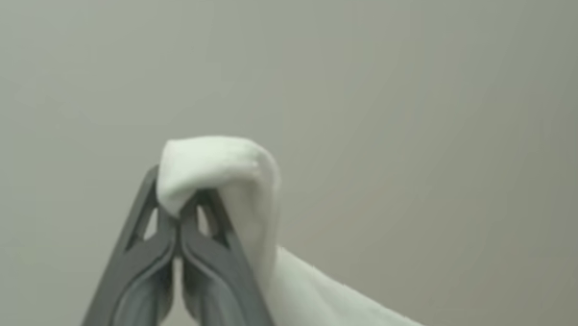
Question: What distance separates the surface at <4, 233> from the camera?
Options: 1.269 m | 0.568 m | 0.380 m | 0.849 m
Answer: 0.380 m

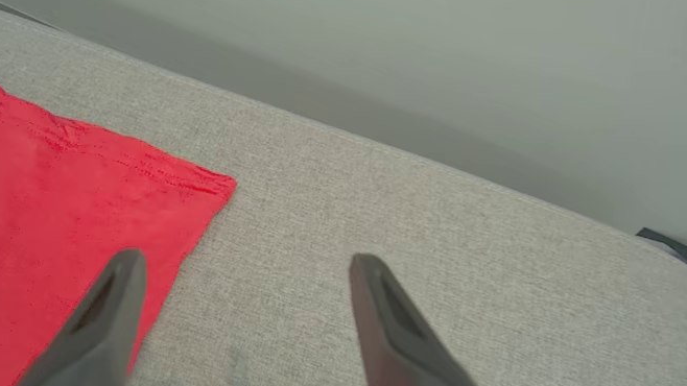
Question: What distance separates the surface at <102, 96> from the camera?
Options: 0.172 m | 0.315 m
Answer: 0.315 m

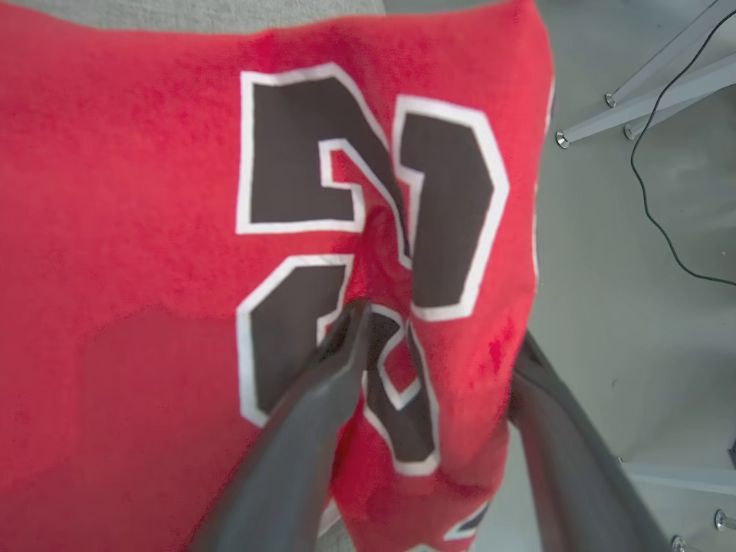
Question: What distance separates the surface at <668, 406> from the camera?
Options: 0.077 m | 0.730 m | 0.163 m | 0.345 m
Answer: 0.730 m

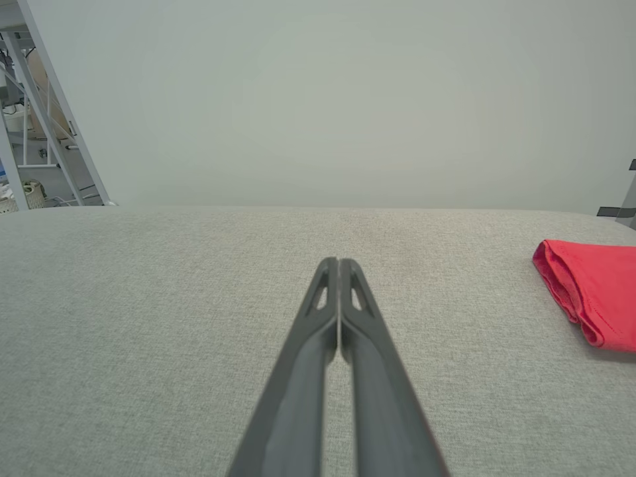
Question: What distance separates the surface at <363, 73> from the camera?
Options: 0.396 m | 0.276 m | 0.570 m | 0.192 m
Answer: 0.570 m

